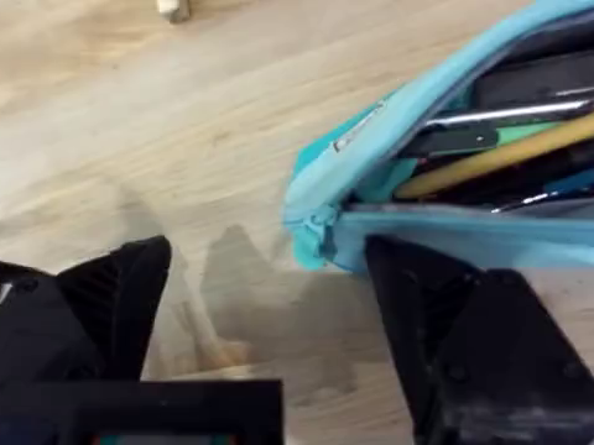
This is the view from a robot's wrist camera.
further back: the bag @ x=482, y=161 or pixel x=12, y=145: Pixel x=12, y=145
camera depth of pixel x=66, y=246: 31.9 centimeters
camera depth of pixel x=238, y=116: 29.2 centimeters
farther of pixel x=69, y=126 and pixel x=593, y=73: Pixel x=69, y=126
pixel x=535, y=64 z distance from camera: 22.5 centimeters
